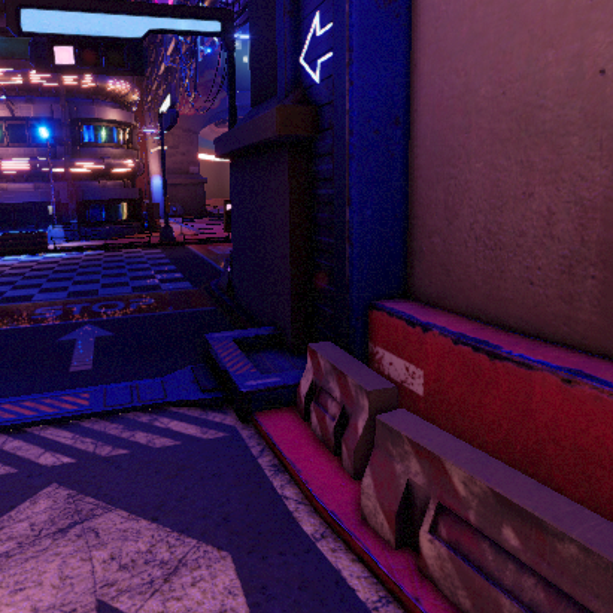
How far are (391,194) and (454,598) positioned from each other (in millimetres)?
4316

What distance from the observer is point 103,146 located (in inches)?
1037

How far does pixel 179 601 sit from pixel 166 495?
4.08 feet

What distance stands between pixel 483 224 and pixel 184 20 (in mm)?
9626

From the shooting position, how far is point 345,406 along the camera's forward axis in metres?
5.14

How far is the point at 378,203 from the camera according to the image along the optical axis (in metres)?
6.18

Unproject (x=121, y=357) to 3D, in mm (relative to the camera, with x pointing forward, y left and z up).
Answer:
(8348, 3342, -888)

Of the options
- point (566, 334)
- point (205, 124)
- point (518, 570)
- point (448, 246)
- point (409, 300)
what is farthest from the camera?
point (205, 124)

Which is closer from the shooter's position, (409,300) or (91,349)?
(409,300)

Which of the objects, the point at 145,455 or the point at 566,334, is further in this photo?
the point at 145,455

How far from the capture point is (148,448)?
18.2 feet

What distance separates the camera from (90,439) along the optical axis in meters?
5.67

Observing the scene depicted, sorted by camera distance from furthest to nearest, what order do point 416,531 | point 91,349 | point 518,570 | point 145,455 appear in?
1. point 91,349
2. point 145,455
3. point 416,531
4. point 518,570

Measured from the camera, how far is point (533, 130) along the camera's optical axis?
182 inches

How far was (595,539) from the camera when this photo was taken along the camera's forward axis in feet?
9.58

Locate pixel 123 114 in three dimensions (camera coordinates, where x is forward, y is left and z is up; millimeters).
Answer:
(26888, 11224, 11766)

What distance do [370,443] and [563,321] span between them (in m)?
2.10

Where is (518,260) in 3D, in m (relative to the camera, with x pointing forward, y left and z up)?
(5.01, -2.06, 0.49)

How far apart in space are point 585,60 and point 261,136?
4.56 metres

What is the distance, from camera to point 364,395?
4781mm

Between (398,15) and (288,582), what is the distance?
20.0 feet

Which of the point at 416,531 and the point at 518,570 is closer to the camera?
the point at 518,570

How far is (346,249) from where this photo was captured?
20.3 ft
